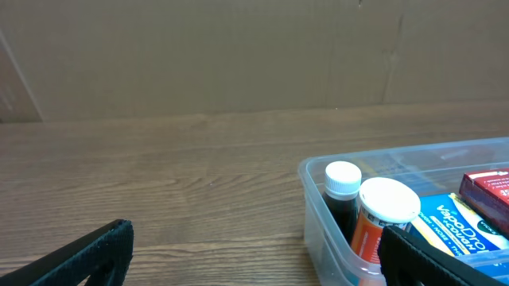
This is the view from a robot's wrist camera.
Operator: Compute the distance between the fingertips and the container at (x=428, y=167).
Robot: 27.7 centimeters.
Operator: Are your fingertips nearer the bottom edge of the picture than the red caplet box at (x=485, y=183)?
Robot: Yes.
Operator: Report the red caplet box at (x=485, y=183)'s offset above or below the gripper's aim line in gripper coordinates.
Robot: Down by 8.4 centimeters.
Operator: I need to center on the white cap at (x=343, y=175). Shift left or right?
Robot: Right.
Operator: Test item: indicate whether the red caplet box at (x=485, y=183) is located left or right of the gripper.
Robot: Right.
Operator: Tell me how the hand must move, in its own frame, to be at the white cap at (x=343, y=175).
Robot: Right by 7.3 centimeters, then down by 4.5 centimeters, then forward by 10.9 centimeters.
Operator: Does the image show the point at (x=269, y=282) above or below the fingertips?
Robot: Below.
